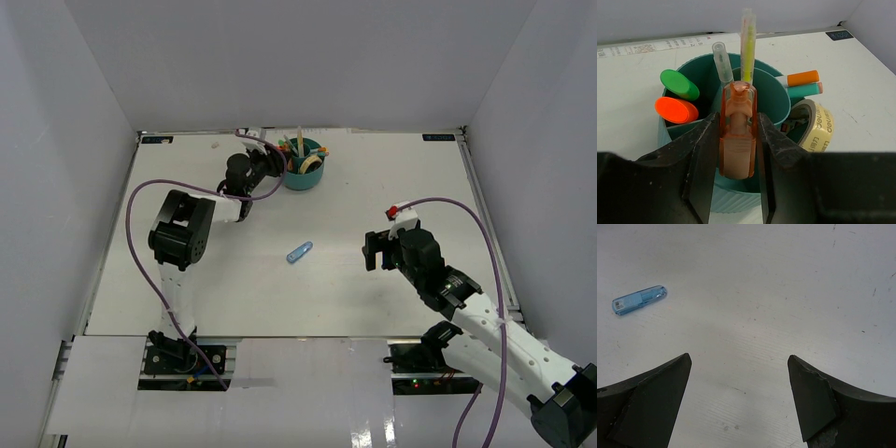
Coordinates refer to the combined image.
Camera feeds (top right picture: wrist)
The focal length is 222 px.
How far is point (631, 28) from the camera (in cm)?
34.7
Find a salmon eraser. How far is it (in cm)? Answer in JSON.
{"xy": [737, 138], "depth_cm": 13.6}
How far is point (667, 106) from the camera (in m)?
0.157
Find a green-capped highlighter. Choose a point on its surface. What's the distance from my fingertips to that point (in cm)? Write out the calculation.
Where the fingertips would meet: pixel (737, 117), depth: about 14.9 cm
Green-capped highlighter: pixel (679, 84), depth: about 16.8 cm
Forward = object depth - fingertip depth = 16.8 - 14.9 = 1.9 cm
Right of the fingertips: about -4.5 cm
Down from the fingertips: about -2.3 cm
Total distance = sqrt(forward^2 + right^2 + down^2) = sqrt(1.9^2 + (-4.5)^2 + (-2.3)^2) = 5.4 cm
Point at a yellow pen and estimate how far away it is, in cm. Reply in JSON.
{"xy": [748, 40], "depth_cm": 17.1}
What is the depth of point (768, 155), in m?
0.081
